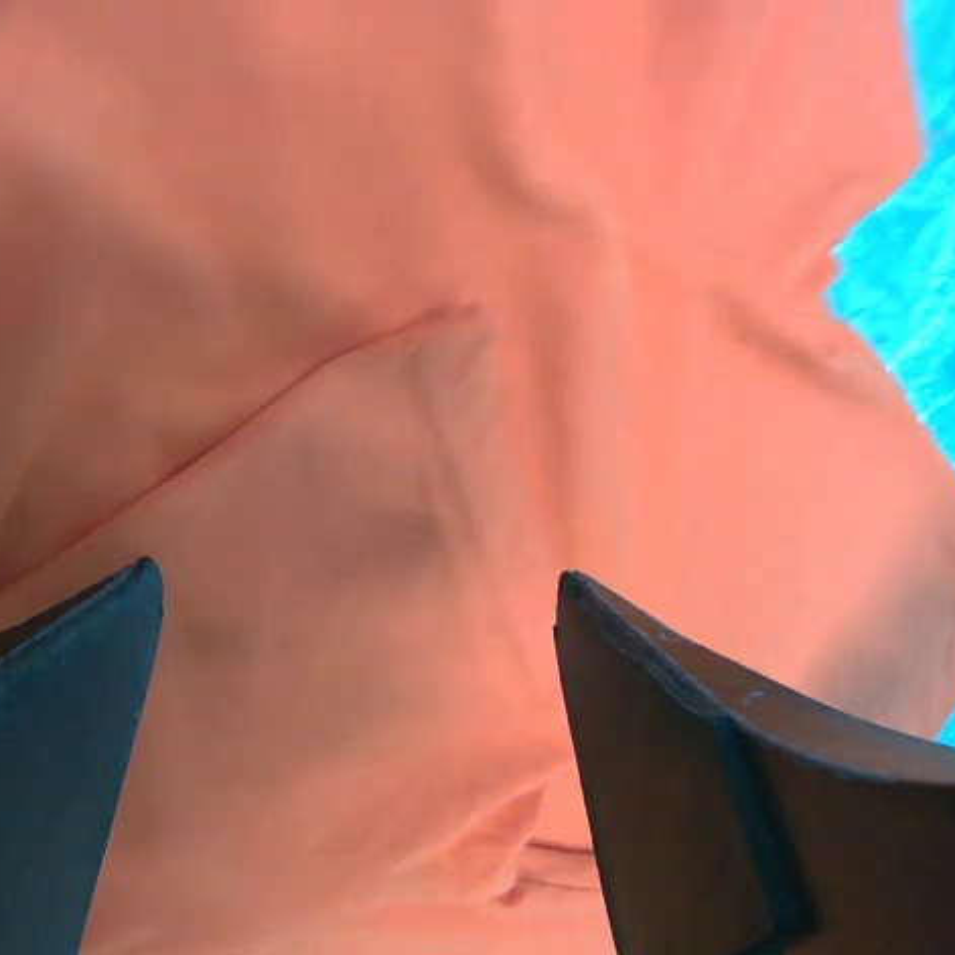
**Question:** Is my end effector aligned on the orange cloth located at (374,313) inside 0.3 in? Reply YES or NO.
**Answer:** NO

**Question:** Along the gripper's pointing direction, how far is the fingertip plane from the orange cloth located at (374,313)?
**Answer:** I'd say 5.8 cm.

